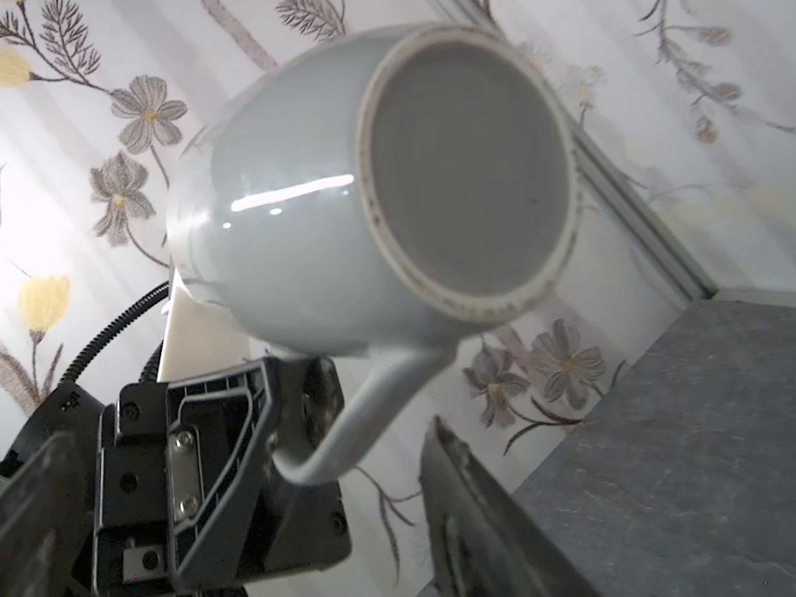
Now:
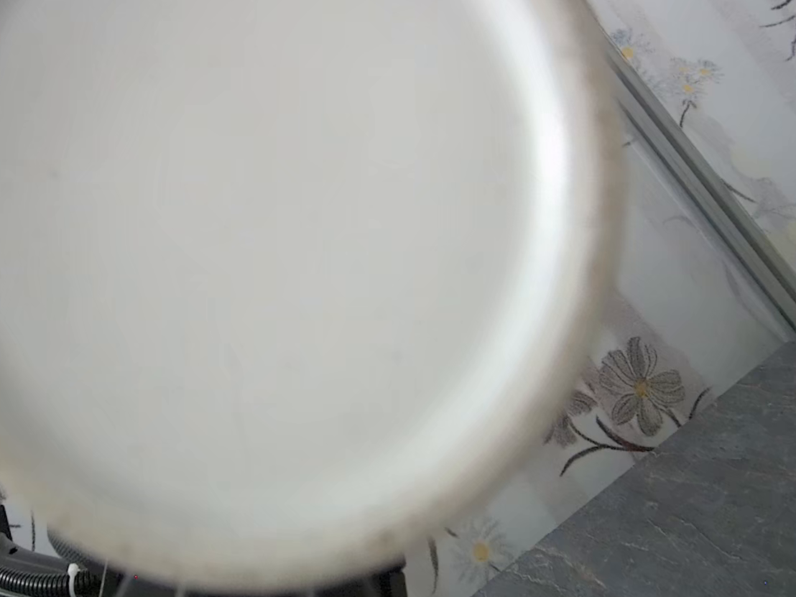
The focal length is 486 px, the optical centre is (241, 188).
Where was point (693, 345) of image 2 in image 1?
[607, 321]
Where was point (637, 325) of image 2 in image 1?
[560, 308]
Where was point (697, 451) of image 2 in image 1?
[616, 417]
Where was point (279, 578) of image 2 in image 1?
moved
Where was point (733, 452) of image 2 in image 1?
[645, 414]
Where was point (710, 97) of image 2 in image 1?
[601, 98]
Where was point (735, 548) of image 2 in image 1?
[649, 500]
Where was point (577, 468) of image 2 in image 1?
[517, 446]
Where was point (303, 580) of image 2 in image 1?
moved
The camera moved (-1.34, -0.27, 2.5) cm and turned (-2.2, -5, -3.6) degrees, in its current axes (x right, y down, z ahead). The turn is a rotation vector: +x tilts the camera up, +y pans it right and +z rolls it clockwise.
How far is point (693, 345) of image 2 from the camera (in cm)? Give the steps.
Match in image 1: (607, 321)
Lens distortion: small, but non-square pixels can throw off triangulation
Depth ≈ 60.4 cm
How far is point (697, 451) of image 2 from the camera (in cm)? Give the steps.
Match in image 1: (616, 417)
Lens distortion: small, but non-square pixels can throw off triangulation
Depth ≈ 55.0 cm
